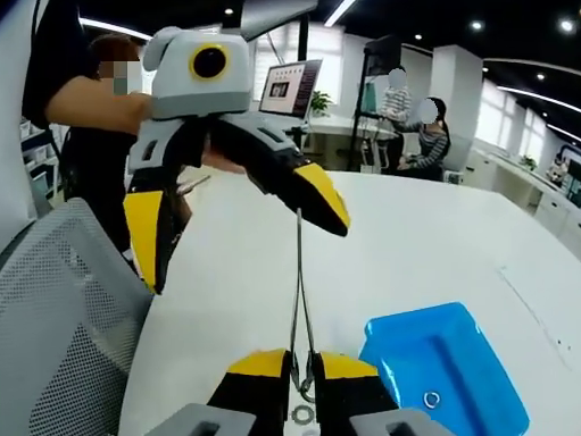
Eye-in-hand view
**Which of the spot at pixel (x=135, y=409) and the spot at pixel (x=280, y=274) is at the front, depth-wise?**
The spot at pixel (x=135, y=409)

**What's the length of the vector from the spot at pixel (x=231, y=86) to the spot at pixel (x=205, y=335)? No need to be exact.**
0.23 m

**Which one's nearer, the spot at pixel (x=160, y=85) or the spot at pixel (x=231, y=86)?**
The spot at pixel (x=160, y=85)

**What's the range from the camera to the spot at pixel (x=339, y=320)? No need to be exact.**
0.25 m

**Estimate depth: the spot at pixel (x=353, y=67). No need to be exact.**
3.66 m

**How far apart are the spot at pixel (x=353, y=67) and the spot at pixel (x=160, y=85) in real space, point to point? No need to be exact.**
4.59 m

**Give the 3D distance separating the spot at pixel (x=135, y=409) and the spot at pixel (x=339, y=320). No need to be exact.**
0.24 m

